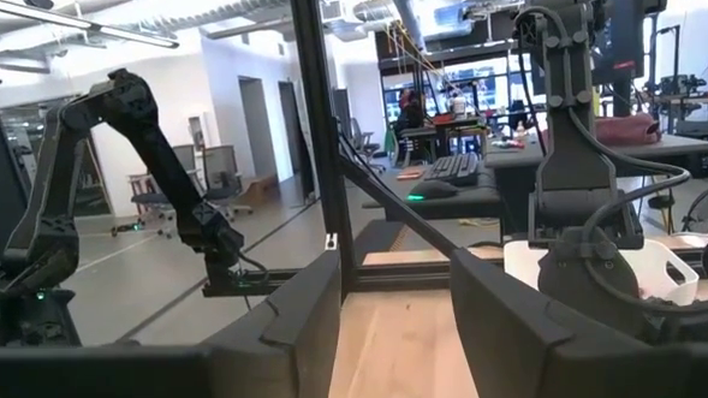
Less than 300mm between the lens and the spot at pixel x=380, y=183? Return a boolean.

False

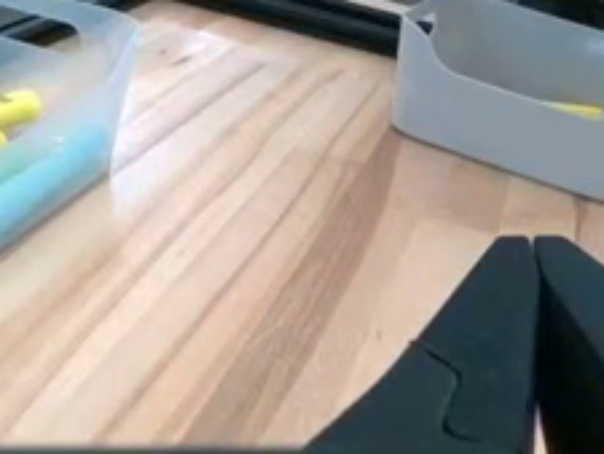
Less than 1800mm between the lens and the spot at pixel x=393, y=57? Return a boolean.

True

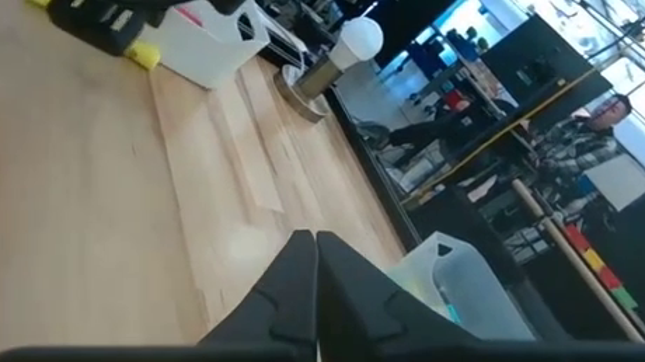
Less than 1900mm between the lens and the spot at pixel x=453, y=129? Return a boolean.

False

